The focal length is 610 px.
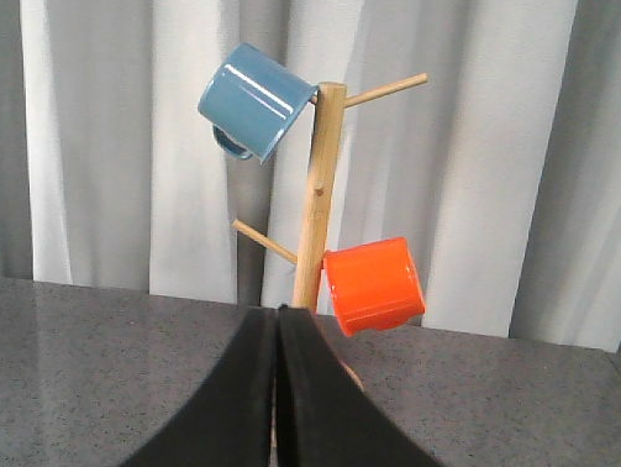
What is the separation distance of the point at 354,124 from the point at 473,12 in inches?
5.87

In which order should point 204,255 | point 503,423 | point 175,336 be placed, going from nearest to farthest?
point 503,423 < point 175,336 < point 204,255

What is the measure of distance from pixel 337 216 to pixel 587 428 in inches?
11.88

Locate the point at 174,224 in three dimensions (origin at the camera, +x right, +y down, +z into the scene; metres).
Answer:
(-0.153, -0.010, 0.675)

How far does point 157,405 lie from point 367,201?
0.959 ft

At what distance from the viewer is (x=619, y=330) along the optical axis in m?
0.708

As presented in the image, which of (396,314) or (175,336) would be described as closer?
(396,314)

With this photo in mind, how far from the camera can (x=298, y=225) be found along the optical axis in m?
0.659

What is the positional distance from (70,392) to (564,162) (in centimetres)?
52.5

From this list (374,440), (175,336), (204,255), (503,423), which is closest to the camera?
(374,440)

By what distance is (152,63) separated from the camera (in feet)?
2.014

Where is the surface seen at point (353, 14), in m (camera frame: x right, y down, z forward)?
(0.040, -0.205, 0.566)

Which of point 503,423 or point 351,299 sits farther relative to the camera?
point 503,423

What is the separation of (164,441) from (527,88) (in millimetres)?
572

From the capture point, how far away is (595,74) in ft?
1.964

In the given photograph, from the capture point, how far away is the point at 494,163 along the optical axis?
0.616 metres

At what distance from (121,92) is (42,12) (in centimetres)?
11.0

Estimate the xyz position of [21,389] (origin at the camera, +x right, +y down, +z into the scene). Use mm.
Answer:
(-254, 137, 532)

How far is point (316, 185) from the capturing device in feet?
1.549

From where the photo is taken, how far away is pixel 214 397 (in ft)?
0.279

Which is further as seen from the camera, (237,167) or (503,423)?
(237,167)

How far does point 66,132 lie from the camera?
618mm

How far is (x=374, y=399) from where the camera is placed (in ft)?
1.913
